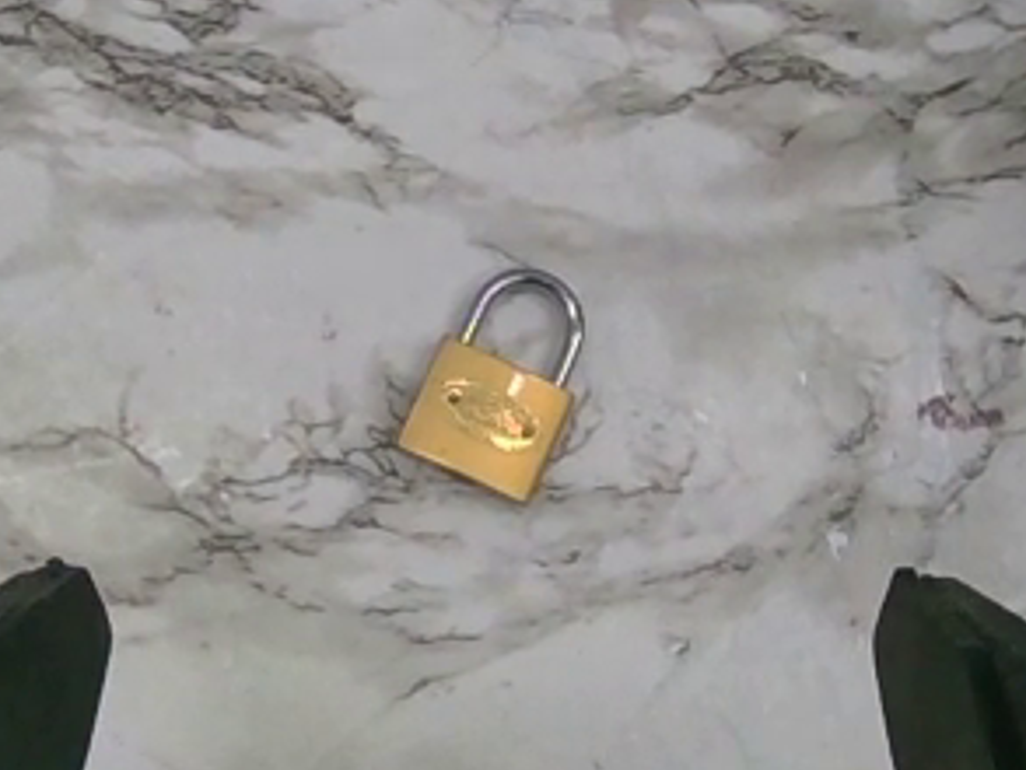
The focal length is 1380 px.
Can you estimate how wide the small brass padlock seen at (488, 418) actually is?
3.6 centimetres.
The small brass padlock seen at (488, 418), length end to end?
5.8 centimetres.
